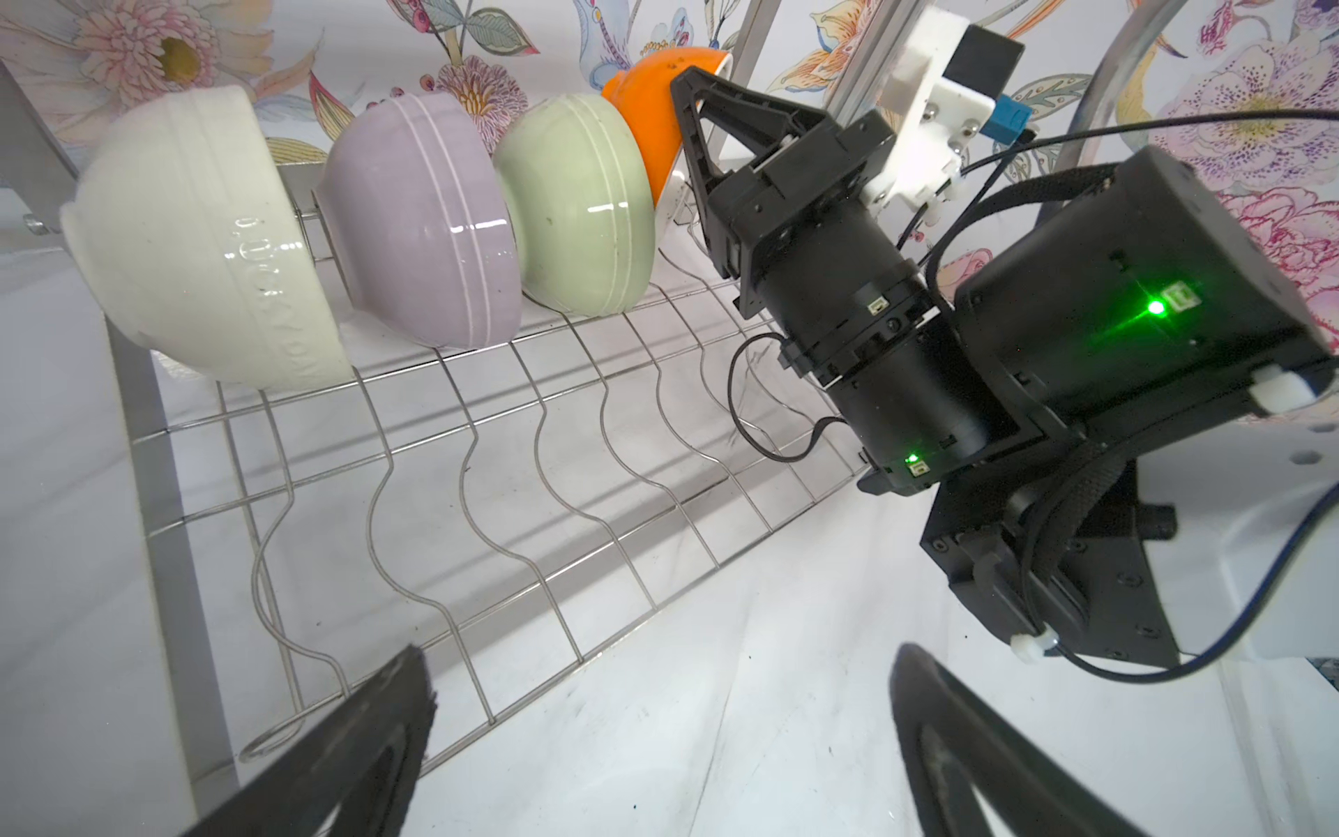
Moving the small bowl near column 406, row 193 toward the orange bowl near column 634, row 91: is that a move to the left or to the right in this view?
Right.
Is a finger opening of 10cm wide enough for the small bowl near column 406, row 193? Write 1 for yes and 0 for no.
1
